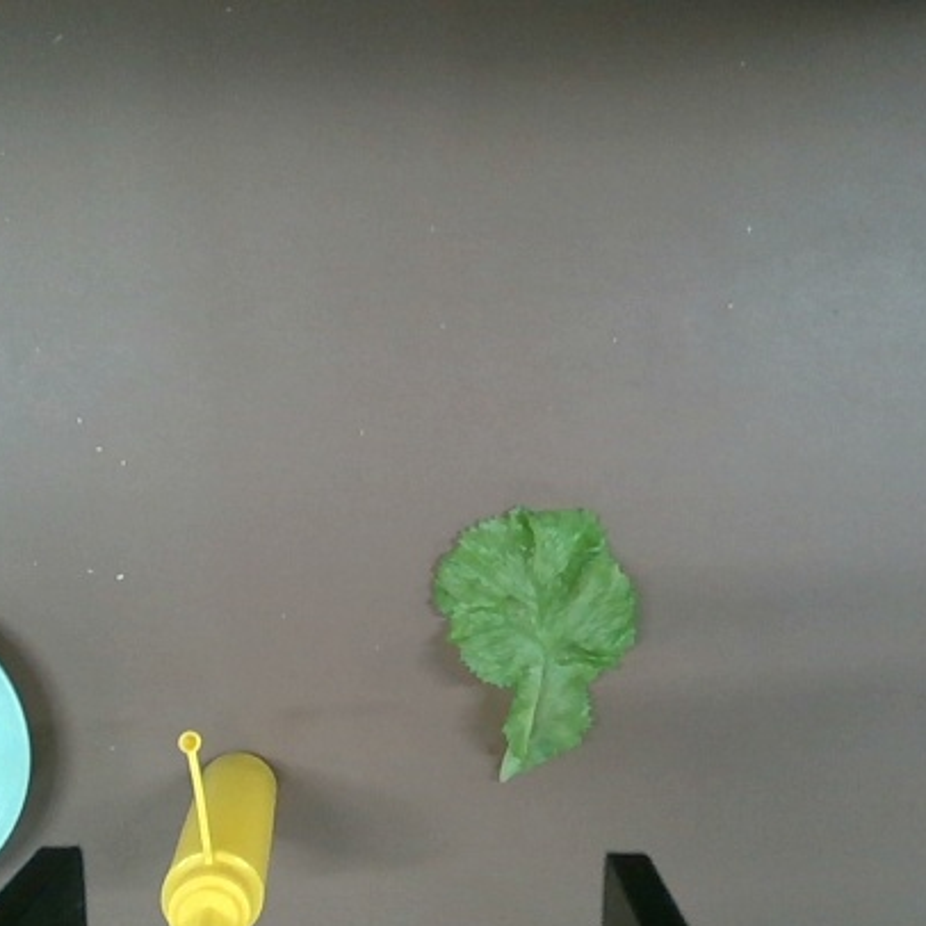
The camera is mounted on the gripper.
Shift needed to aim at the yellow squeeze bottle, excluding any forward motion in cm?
left by 7.6, then down by 11.7

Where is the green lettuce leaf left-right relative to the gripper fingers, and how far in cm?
right by 8.9

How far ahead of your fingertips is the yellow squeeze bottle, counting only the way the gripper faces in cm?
22.6

